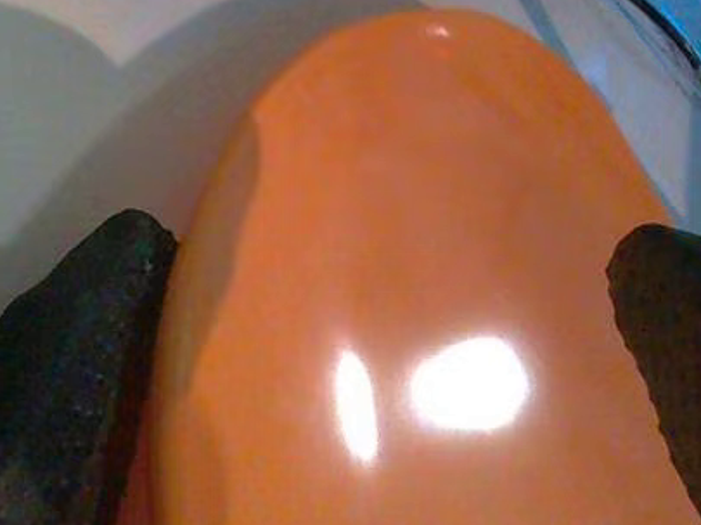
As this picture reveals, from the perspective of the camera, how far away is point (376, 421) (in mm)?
131

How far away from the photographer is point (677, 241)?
93 millimetres

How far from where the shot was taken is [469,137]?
18.5cm

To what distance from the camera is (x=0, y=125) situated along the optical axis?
112 mm

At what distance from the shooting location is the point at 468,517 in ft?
0.463

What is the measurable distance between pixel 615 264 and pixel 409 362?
0.051 metres

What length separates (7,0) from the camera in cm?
12.2

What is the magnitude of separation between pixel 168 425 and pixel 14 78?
71 millimetres

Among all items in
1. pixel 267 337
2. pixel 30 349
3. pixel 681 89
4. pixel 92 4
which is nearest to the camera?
pixel 30 349

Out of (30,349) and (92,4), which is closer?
(30,349)

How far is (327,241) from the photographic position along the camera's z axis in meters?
0.132

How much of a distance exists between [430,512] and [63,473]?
0.085 m

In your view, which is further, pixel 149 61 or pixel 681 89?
pixel 681 89

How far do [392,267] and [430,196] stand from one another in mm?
28

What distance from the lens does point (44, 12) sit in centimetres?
12.6

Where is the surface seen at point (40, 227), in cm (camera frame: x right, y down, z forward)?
(-4.9, -0.5, 10.9)

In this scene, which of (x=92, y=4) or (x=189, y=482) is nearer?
(x=189, y=482)

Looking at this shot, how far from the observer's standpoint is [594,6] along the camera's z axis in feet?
1.231

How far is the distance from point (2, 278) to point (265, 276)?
40 millimetres

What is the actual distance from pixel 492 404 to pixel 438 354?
0.063 ft

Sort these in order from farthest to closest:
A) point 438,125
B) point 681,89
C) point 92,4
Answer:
1. point 681,89
2. point 438,125
3. point 92,4

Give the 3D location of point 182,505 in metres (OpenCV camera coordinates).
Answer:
(-0.020, 0.029, 0.084)

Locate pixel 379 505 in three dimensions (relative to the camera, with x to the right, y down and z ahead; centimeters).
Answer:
(0.5, 4.3, 12.5)
